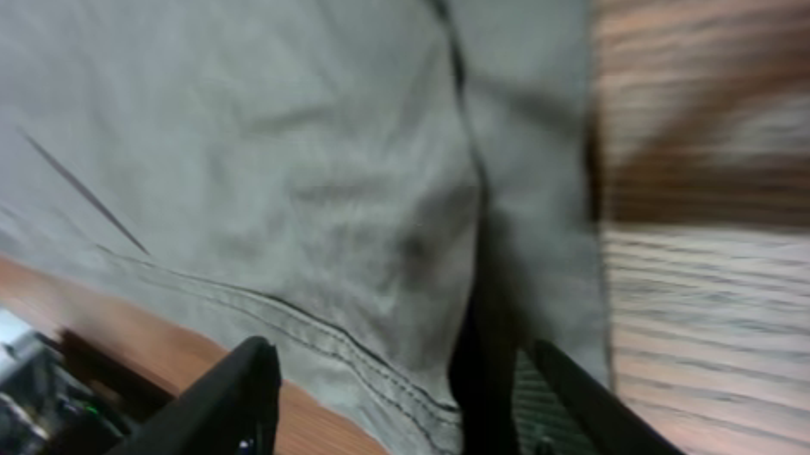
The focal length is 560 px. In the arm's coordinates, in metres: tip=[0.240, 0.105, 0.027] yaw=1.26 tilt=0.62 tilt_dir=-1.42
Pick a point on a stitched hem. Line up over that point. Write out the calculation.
Stitched hem: pixel (348, 347)
Where the gripper would land: (497, 222)
Gap right in the picture ≈ -0.044 m
Gap up in the picture ≈ -0.083 m
Picture right, in the arm's axes = (cos(yaw), sin(yaw)) = (cos(1.26), sin(1.26)) = (0.306, 0.952)
Picture up, in the arm's axes = (-sin(yaw), cos(yaw)) = (-0.952, 0.306)
Move = gap right × picture right + gap up × picture up = -0.044 × (0.306, 0.952) + (-0.083) × (-0.952, 0.306) = (0.066, -0.067) m
Goal = tip + move = (0.240, 0.105) + (0.066, -0.067) = (0.306, 0.038) m
Length of the move = √(0.066² + (-0.067)²) = 0.094 m
Lined up before the move (within 0.02 m)? 0.094 ≥ 0.02, so no
